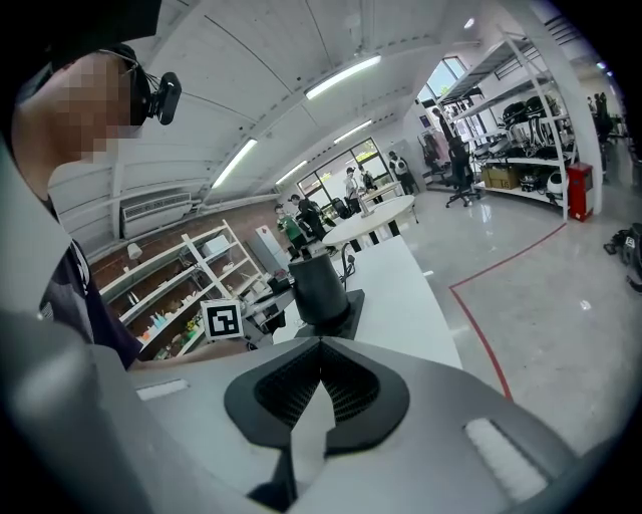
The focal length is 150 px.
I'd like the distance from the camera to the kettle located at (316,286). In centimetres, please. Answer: 32.3
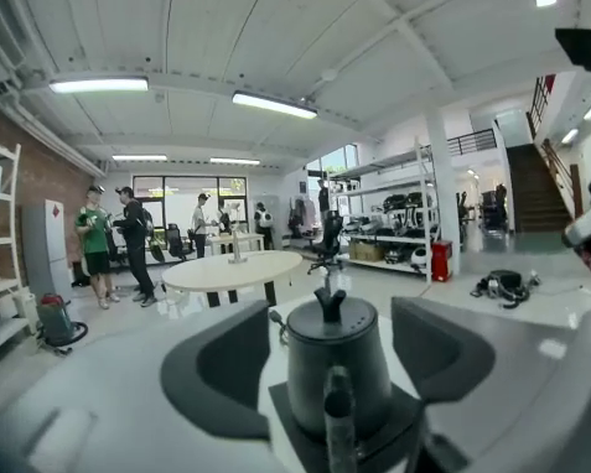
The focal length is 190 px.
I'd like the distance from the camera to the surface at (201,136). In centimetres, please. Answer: 337.1
